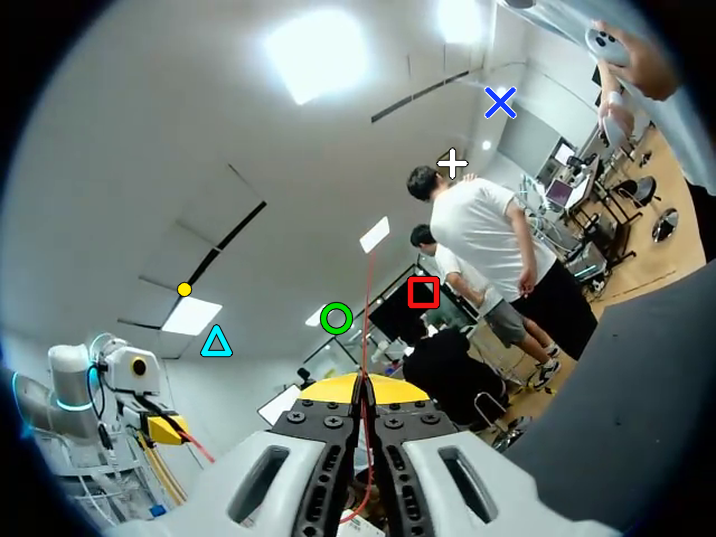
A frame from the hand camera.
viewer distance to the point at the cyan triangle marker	2.79 meters
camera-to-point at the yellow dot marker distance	1.78 meters
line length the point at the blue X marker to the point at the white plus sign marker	1.69 meters
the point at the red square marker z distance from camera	2.15 meters
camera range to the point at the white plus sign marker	3.67 meters
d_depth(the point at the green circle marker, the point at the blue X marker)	2.67 meters
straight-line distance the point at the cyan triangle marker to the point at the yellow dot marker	1.35 meters
